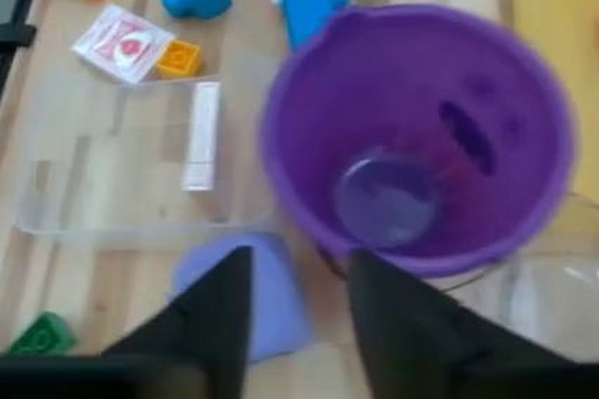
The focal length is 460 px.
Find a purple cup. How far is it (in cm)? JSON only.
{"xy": [416, 84], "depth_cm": 32.4}
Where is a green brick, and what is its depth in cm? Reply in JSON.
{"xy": [48, 337], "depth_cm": 35.6}
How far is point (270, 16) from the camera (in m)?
0.464
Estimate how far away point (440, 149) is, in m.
0.354
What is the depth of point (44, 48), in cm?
49.3
